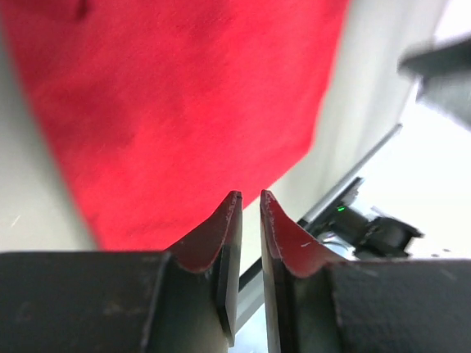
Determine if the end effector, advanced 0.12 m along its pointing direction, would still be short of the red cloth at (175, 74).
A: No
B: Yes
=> A
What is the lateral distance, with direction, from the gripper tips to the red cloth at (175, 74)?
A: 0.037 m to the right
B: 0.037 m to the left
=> B
